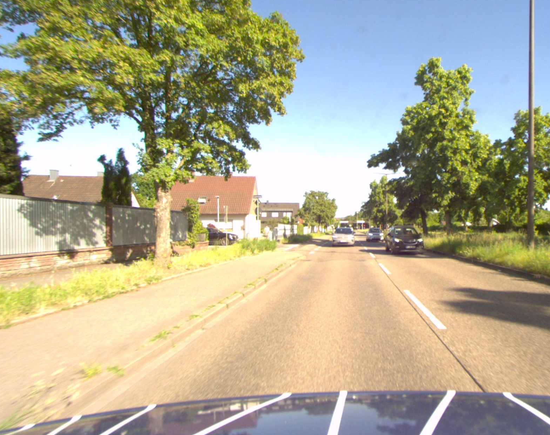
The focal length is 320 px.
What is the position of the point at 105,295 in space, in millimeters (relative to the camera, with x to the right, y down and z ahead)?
(-3414, 1672, 7663)

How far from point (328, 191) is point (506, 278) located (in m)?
54.6

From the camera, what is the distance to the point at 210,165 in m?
10.2

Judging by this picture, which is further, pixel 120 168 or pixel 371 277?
pixel 120 168

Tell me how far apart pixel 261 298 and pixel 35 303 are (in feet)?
13.5

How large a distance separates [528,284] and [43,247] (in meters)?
14.1

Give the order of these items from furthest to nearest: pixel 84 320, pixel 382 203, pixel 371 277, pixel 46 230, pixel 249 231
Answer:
1. pixel 382 203
2. pixel 249 231
3. pixel 46 230
4. pixel 371 277
5. pixel 84 320

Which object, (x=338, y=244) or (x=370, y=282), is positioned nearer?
(x=370, y=282)

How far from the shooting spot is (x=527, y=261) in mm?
8789

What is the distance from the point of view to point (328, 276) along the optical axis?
36.0 ft

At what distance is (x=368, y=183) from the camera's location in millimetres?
62461

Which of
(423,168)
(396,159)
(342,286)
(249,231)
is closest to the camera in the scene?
(342,286)

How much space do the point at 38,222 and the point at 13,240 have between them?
832 millimetres

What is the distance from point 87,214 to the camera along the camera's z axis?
41.5 ft

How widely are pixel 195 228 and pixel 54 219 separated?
846 cm

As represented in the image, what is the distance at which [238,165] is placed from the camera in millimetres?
11668

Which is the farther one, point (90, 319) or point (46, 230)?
point (46, 230)

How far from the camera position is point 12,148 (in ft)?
35.8

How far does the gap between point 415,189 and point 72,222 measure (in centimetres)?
1936

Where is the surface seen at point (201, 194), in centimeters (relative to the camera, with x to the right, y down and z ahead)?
(-780, -261, 4001)

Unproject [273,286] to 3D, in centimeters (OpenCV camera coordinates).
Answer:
(6, 206, 964)

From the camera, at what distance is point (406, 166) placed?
100 feet

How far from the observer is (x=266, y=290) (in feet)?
29.6
